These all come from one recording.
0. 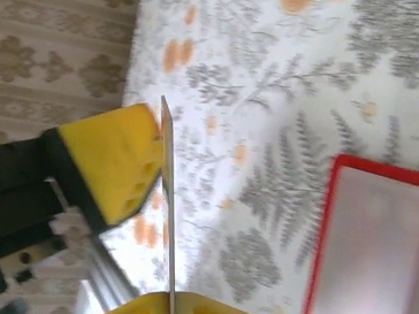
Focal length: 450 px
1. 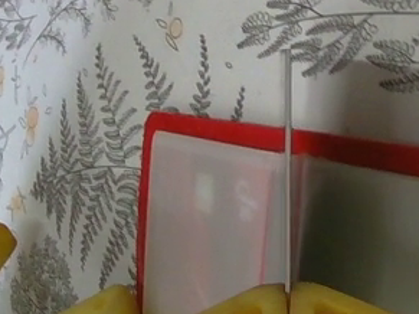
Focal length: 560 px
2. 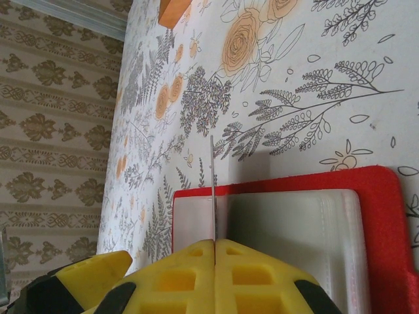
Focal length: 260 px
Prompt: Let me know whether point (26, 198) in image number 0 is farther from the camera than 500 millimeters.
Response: No.

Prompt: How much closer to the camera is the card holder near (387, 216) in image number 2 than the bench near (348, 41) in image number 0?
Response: 200 millimeters.

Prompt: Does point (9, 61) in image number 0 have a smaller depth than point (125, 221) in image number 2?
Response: No.

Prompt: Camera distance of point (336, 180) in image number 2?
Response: 87 millimeters.

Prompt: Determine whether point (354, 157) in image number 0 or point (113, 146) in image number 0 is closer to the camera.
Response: Point (113, 146) in image number 0.

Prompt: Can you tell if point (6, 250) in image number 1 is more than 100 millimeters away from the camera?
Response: Yes.

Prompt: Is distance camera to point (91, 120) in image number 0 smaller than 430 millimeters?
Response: Yes.

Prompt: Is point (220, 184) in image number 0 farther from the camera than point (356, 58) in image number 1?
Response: Yes.

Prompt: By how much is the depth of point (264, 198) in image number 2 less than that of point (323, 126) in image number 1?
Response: 32 millimeters.

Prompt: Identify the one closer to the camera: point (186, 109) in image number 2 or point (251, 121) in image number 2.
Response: Point (251, 121) in image number 2.

